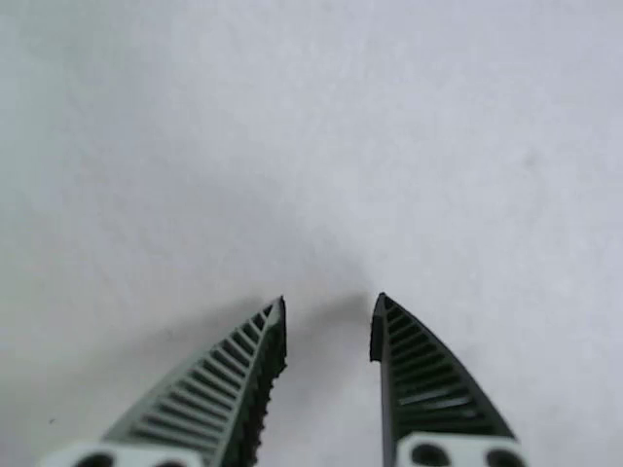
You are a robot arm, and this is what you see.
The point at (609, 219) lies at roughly 5.5 in from the camera.
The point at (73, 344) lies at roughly 4.9 in from the camera.
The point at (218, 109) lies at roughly 5.3 in from the camera.
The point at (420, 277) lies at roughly 5.3 in from the camera.
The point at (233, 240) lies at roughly 5.1 in from the camera.
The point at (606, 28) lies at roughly 5.7 in from the camera.
